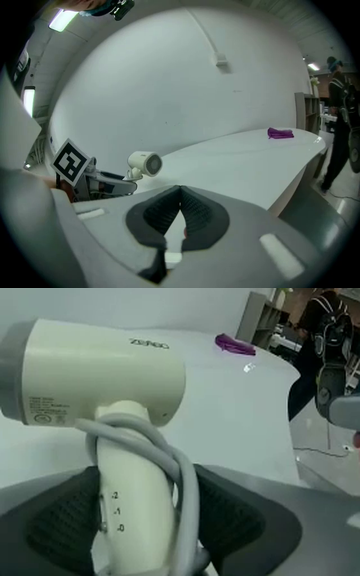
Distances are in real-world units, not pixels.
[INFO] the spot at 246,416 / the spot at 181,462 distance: 31 cm
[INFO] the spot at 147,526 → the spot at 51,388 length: 8 cm
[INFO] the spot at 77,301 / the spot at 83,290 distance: 4 cm
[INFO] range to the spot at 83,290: 38 cm
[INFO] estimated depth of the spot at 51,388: 9 cm
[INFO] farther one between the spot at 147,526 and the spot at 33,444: The spot at 33,444
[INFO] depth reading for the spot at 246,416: 38 cm
